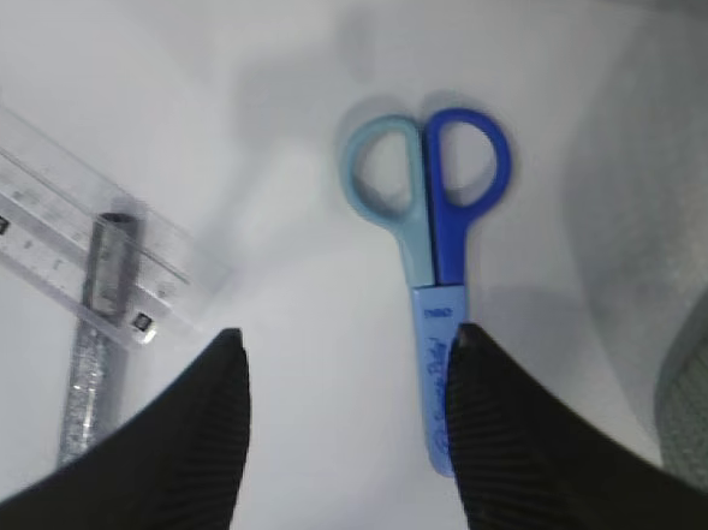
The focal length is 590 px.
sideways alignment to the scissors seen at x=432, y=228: 2.9 cm right
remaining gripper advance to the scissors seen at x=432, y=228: 6.8 cm
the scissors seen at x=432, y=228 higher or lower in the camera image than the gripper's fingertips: higher
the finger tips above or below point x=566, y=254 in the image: below
